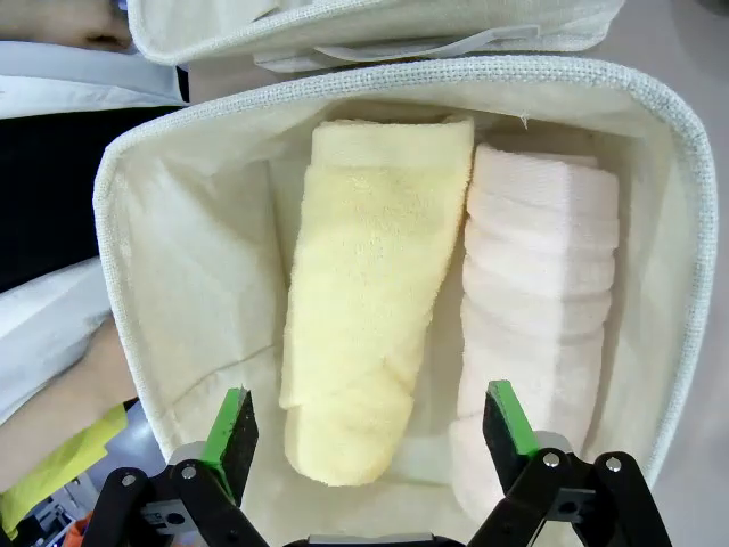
Q1. For this image, determine the depth of the yellow towel at <370, 296>. No need to be exact. Spell it out.
A1. Twenty centimetres.

Q2. Depth of the pale cream towel at <535, 320> from the viewer? No need to be exact. Spell it out.
A2. Eighteen centimetres.

Q3. Distance of the surface at <428, 456> from the lens? No need to be exact. Spell it out.
A3. Twenty-nine centimetres.

Q4. how far is the surface at <428, 456> from the yellow towel at <370, 296> in real life
No need to be exact. Spell it out.
A4. Seventeen centimetres.

Q5. How long would a straight line from the surface at <346, 466> to the pale cream towel at <535, 320> be? No need to be exact. Spell it out.
A5. Fourteen centimetres.

